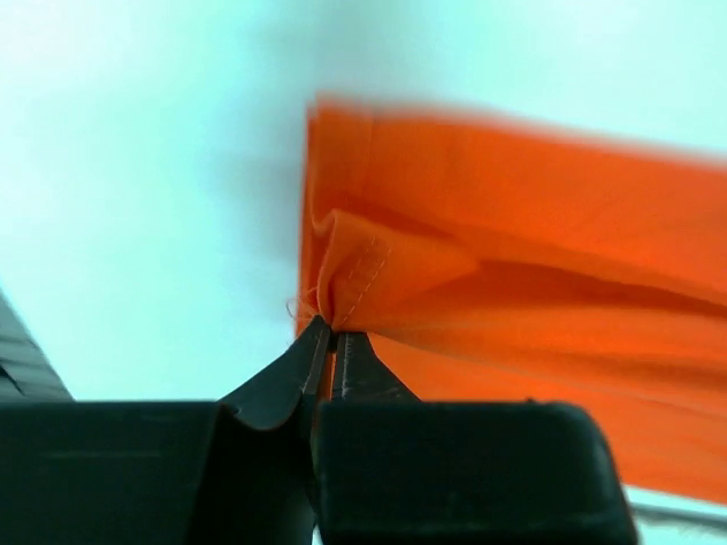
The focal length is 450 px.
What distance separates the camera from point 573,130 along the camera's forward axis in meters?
0.142

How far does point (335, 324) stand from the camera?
0.442 feet

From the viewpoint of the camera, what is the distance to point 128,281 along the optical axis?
0.701ft

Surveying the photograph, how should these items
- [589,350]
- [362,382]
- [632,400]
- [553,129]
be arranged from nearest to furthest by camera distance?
[362,382]
[553,129]
[589,350]
[632,400]

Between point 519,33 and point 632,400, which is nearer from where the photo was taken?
point 519,33

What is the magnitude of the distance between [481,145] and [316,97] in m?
0.055

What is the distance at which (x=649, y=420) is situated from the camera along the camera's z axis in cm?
24.0

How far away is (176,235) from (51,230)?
0.059m

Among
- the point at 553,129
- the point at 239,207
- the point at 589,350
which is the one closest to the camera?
the point at 553,129

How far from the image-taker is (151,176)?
17.0cm

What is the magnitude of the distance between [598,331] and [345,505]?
0.198 m

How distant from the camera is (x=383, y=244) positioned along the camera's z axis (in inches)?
6.71

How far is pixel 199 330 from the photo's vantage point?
0.770 ft

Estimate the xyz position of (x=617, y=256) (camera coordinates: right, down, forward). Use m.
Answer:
(0.096, -0.006, 0.172)

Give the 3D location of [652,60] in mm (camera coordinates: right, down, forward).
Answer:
(80, -58, 125)

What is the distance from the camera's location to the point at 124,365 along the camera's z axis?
0.267 meters

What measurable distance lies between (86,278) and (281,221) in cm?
11.1

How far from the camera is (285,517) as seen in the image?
0.064m

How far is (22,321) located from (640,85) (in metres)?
0.309

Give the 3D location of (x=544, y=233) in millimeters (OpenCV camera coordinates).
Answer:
(67, -14, 168)

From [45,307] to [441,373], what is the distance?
212 millimetres

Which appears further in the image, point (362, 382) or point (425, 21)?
point (425, 21)

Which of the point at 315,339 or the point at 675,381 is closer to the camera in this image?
the point at 315,339
